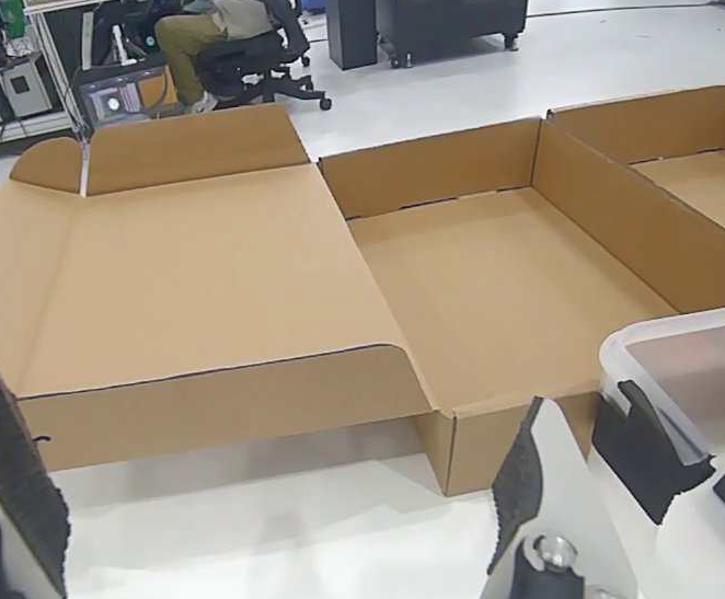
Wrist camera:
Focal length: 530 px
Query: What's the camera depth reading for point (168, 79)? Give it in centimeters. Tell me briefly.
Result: Maybe 264.7 cm.
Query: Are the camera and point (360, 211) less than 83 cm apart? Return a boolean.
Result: true
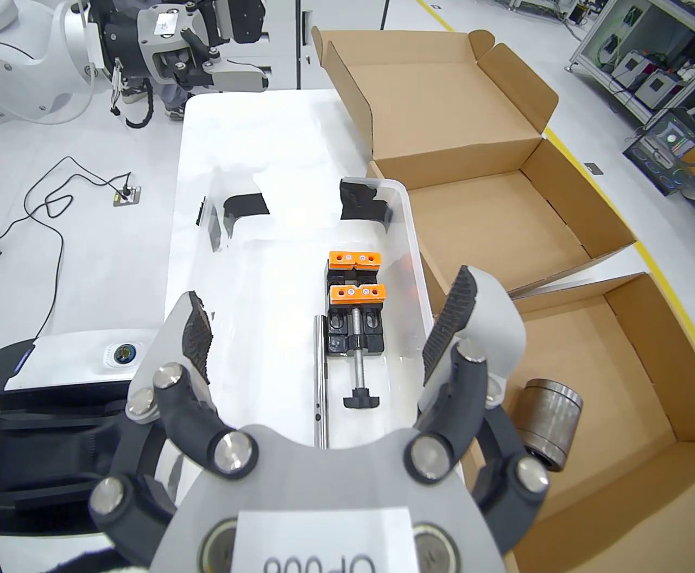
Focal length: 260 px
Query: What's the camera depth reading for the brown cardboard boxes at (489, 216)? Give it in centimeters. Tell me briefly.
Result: Maybe 39.4 cm.
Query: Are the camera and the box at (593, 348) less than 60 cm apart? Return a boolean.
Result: true
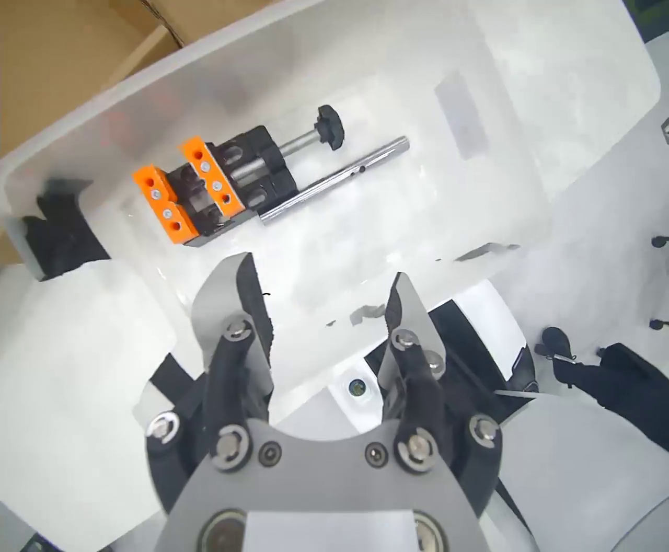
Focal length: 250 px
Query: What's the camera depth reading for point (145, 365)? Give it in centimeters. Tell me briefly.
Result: Maybe 23.8 cm.
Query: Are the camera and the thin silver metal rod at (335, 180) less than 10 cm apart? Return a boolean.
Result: false
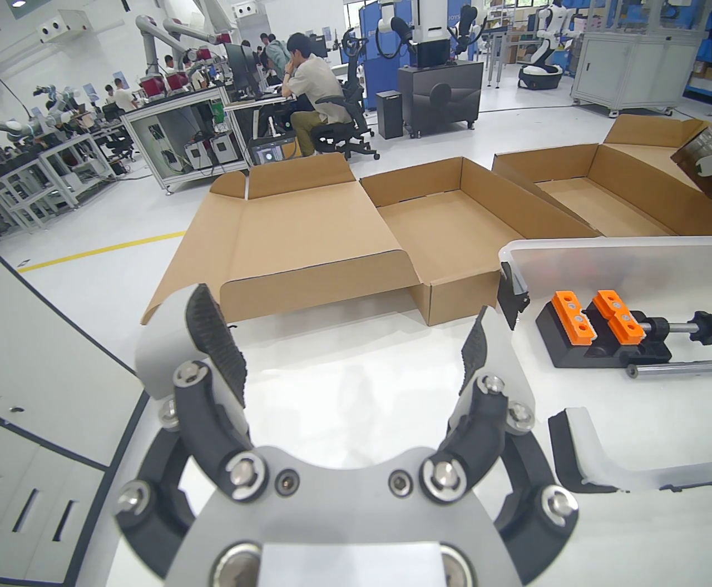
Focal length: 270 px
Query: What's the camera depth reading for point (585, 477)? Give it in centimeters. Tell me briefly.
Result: Maybe 13.3 cm.
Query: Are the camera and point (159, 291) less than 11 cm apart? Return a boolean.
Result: false
